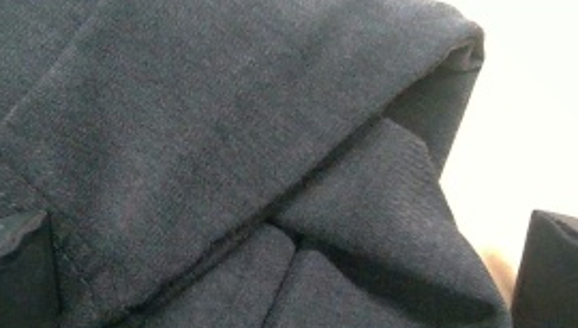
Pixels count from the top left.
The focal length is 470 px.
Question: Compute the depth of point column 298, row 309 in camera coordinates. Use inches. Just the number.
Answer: 3.4

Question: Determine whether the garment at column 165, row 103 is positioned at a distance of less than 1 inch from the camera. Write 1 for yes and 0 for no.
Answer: 0

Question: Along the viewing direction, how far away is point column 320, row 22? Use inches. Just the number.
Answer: 3.9

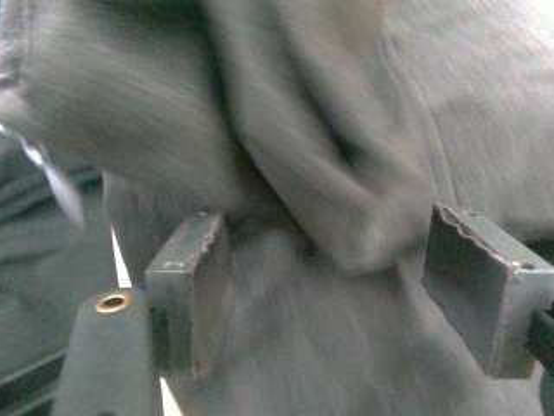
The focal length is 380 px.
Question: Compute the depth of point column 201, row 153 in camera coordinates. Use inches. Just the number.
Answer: 4.1

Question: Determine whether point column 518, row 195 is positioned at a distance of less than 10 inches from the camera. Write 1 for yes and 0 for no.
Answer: 1

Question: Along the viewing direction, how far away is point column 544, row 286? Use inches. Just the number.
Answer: 2.7

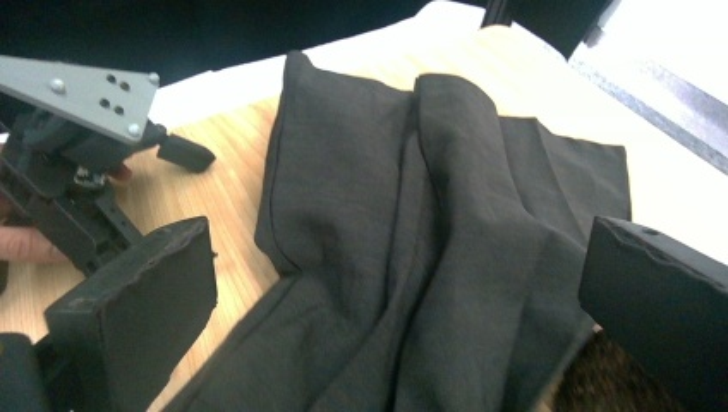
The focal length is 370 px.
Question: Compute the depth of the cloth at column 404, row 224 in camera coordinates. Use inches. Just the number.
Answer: 8.0

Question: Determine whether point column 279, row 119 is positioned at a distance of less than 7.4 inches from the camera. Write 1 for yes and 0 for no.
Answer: 0

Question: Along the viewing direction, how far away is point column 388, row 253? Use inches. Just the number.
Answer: 7.8

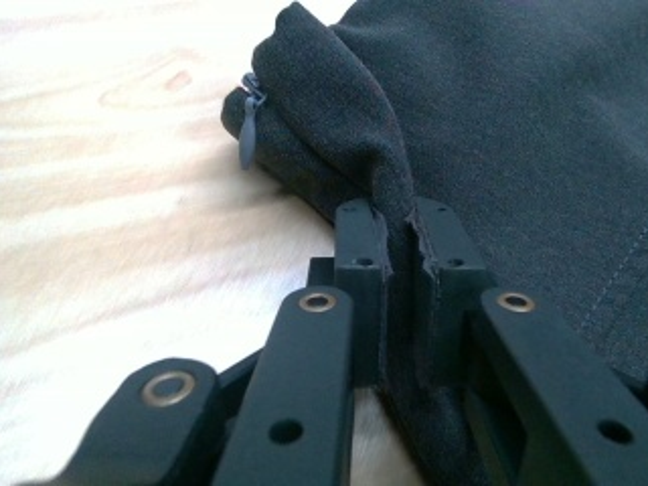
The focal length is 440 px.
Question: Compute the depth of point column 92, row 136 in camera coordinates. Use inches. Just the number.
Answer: 5.1

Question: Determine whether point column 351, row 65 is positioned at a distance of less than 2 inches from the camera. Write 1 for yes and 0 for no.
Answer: 0

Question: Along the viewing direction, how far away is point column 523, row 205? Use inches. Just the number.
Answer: 4.6

